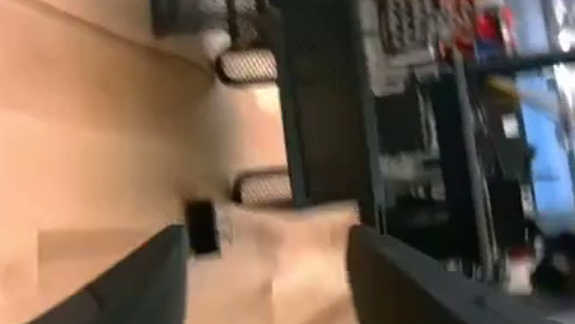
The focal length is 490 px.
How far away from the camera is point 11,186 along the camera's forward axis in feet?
0.536

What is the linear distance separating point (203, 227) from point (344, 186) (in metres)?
0.082

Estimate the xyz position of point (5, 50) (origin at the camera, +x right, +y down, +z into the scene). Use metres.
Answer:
(-0.104, -0.041, 0.168)

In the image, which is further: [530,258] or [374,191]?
[530,258]

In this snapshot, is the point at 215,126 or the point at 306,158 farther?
the point at 215,126

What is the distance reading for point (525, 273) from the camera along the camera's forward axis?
0.469 m

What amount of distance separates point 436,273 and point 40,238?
0.480 ft

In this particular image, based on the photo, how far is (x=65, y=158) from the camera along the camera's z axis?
19.0cm

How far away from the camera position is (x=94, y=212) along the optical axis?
0.660 feet

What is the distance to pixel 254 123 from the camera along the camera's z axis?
1.243 feet

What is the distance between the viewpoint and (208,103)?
0.313 metres

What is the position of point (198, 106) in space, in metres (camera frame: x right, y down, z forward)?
(-0.056, -0.034, 0.301)

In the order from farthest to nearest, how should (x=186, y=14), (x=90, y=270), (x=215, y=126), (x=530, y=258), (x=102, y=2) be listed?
(x=530, y=258) > (x=215, y=126) > (x=186, y=14) > (x=102, y=2) > (x=90, y=270)

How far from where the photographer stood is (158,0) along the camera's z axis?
0.270 m

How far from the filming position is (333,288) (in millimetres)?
515

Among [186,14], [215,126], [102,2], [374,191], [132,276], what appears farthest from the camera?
[215,126]

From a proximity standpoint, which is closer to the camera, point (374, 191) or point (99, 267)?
point (99, 267)

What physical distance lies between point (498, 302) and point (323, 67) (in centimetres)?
19.7

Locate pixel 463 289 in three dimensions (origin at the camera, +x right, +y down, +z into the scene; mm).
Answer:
(26, 19, 77)

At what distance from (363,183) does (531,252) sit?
29.5cm

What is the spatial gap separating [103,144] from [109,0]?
0.241 ft

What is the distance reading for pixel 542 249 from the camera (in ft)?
1.556

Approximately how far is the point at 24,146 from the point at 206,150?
140 millimetres
